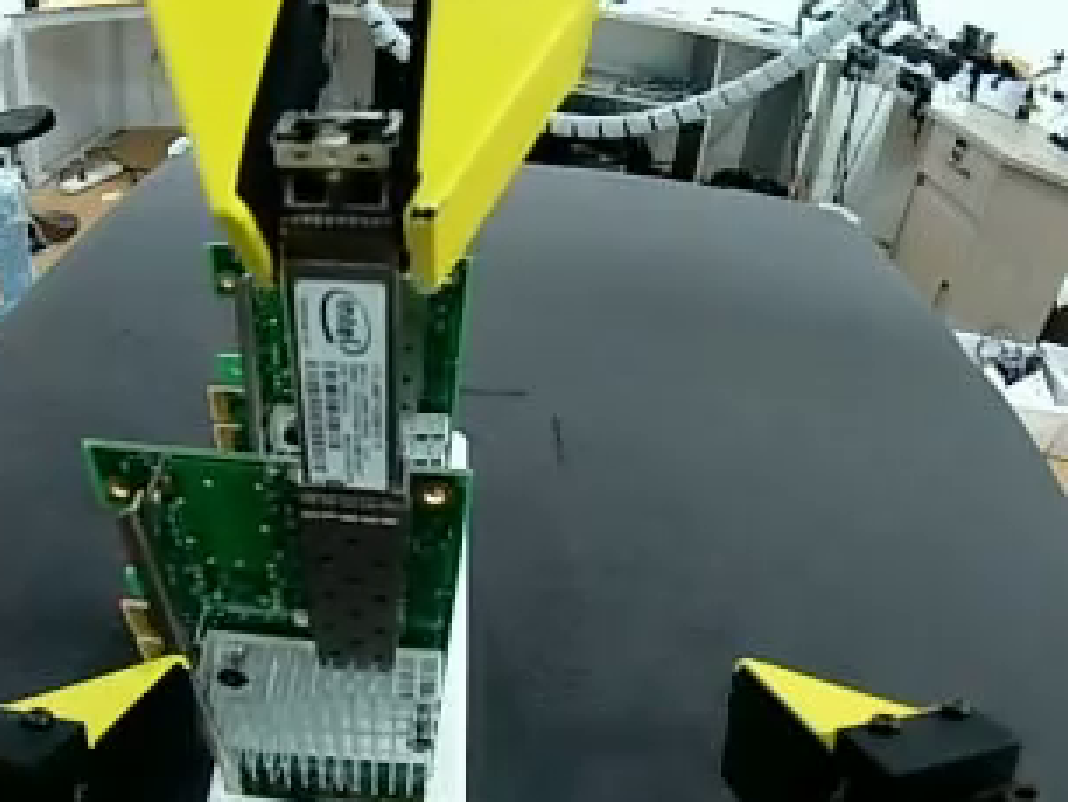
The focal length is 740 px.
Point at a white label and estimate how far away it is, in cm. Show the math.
Location: (341, 334)
Edge pixels: (299, 385), (386, 385)
Size in the image = 386 − 299 = 87 px
Real size ≈ 1.2 cm
Depth = focal length × real size / size in the image = 740 × 1.2 / 87 = 10.2 cm
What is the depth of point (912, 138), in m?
1.781
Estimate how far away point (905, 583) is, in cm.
29.4
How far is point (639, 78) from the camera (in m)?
2.604
